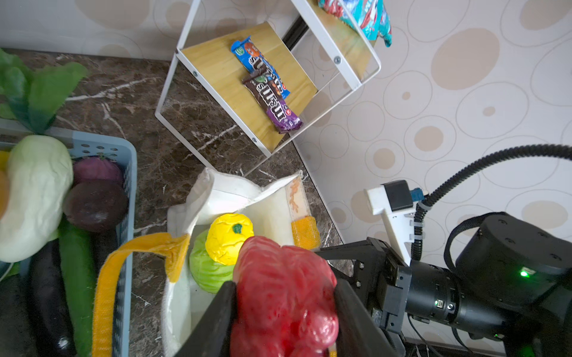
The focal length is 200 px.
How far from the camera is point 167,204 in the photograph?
365mm

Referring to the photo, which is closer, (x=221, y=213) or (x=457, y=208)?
(x=221, y=213)

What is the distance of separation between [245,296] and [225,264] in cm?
22.7

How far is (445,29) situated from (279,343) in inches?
23.55

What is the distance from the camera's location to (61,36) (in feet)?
1.110

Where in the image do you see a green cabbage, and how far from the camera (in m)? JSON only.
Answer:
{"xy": [207, 268], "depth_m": 0.298}

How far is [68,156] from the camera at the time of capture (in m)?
0.240

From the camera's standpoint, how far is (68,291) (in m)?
0.228

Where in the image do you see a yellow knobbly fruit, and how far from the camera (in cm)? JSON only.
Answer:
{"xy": [227, 241], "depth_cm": 26.5}

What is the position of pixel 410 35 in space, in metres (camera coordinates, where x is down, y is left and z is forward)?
(-0.307, -0.289, 0.456)

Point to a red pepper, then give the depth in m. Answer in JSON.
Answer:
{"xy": [284, 297], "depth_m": 0.075}

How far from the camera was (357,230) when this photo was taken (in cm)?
69.2

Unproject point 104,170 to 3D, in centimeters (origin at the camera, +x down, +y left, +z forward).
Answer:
(-1.1, 25.2, 28.0)

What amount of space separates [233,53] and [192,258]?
0.339 m

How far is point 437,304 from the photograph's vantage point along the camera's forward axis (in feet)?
0.689

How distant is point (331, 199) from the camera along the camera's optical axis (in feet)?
2.371

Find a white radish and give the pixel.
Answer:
(33, 191)

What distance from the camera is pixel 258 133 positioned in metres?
0.343

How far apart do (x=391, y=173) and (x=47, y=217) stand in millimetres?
672

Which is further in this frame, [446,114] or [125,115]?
[446,114]

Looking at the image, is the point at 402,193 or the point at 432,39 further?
the point at 432,39
